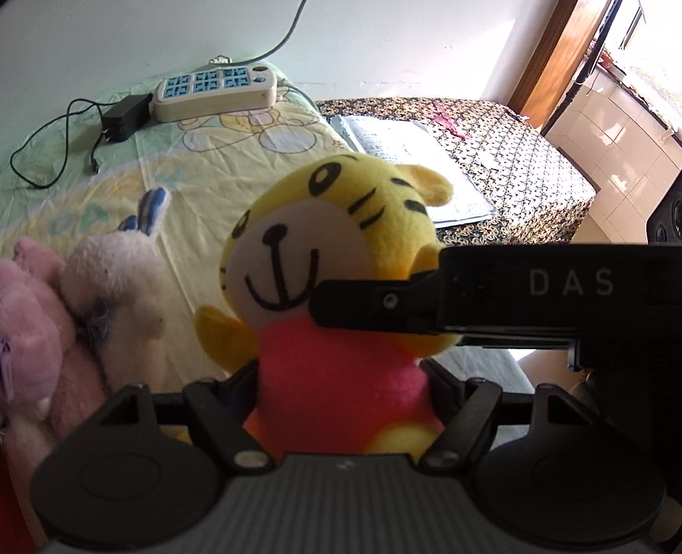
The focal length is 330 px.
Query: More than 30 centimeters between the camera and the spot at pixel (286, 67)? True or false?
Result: True
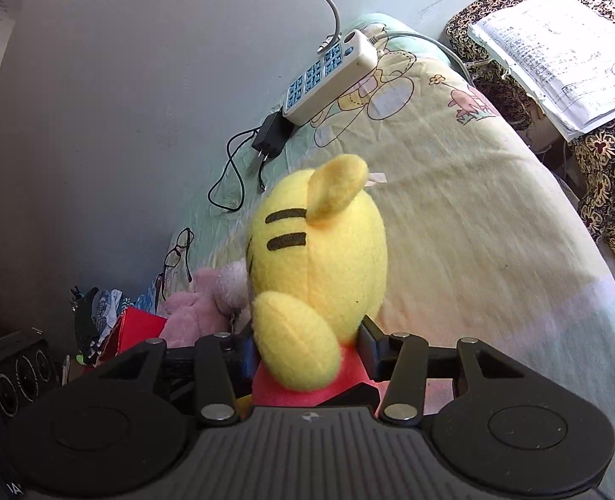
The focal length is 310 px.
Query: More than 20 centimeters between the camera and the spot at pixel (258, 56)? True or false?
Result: True
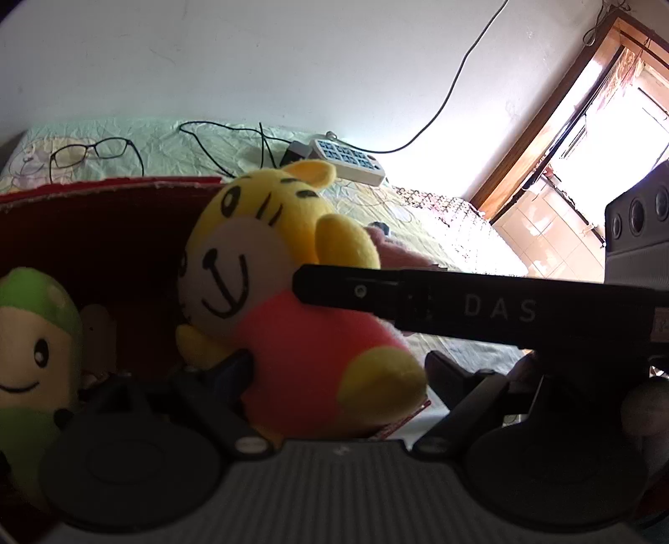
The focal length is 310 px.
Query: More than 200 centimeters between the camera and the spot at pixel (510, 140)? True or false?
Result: False
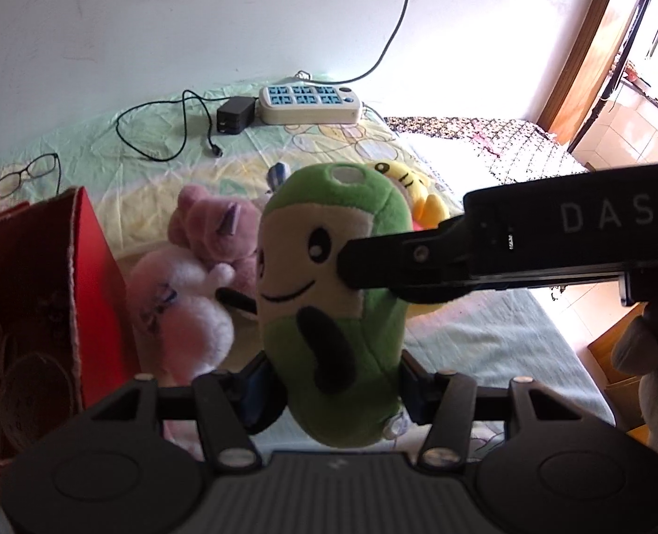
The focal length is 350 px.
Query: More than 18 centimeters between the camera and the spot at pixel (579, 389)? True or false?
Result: True
